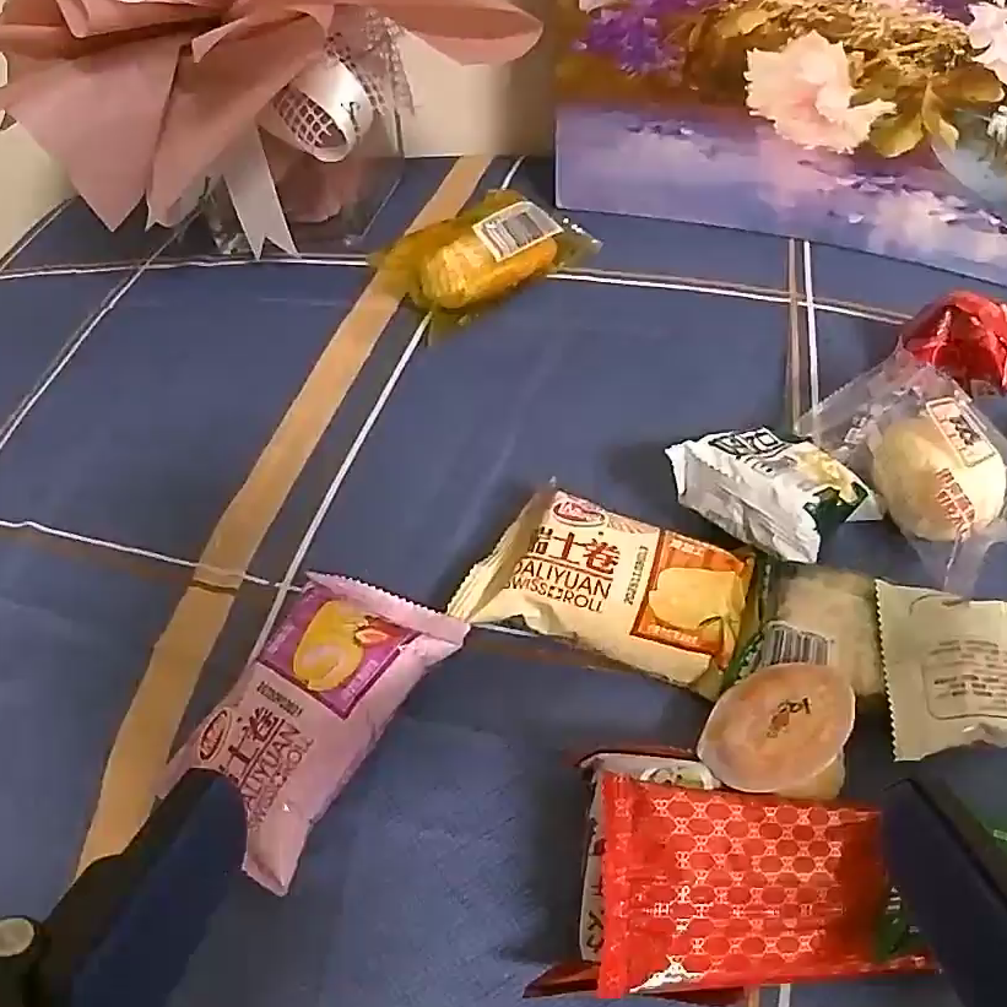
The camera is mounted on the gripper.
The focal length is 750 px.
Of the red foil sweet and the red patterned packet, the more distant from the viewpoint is the red foil sweet.
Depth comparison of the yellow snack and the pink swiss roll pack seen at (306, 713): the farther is the yellow snack.
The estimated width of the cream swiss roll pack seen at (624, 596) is 46 millimeters.
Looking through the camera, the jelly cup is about 210 millimeters away.
